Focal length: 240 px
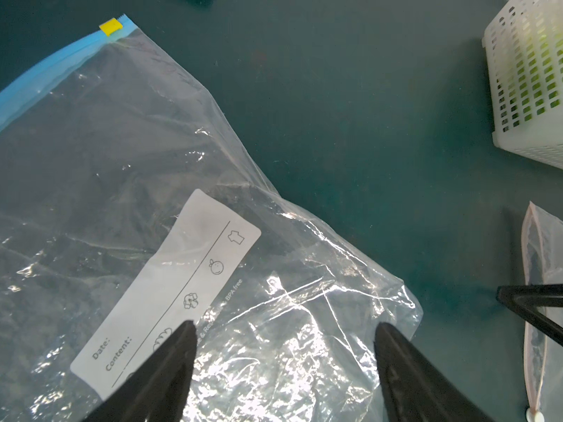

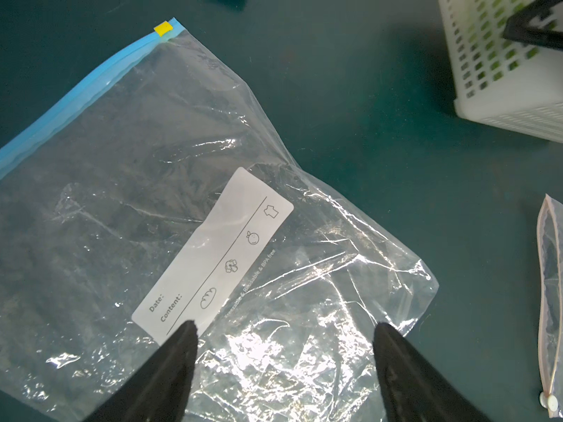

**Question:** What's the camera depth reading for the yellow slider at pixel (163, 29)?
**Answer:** About 0.209 metres

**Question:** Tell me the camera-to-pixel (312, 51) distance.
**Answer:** About 0.256 metres

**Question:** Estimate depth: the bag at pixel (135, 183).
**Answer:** About 0.188 metres

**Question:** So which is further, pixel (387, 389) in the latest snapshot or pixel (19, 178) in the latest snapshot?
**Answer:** Pixel (19, 178) in the latest snapshot

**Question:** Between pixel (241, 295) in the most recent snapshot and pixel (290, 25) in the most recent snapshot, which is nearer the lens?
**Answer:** Pixel (241, 295) in the most recent snapshot

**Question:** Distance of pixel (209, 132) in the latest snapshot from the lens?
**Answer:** About 0.210 metres

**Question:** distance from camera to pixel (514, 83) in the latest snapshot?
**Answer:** About 0.181 metres

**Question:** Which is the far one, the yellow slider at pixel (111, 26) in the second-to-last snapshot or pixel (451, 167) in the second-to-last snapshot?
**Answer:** Pixel (451, 167) in the second-to-last snapshot

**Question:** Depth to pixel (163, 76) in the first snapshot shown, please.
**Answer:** About 0.193 metres

